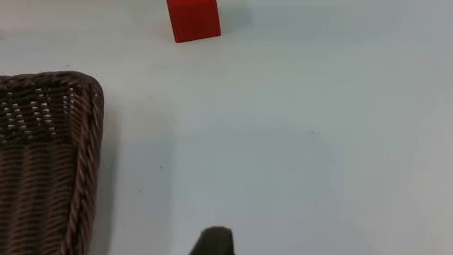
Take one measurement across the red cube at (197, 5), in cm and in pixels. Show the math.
Actual span ≈ 4.7 cm
Edges: (169, 11), (216, 2)
Span in the image = √((216 - 169)² + (11 - 2)²) = 48 px
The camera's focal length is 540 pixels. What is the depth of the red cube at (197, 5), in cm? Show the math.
Distance from the camera = focal length × actual span / span in the image = 540 × 4.7 / 48 = 52.9 cm
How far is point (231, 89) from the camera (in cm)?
52.3
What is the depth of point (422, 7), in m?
0.59
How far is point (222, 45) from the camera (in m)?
0.56
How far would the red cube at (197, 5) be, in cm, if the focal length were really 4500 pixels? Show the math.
Distance from the camera = focal length × actual span / span in the image = 4500 × 4.7 / 48 = 440.6 cm
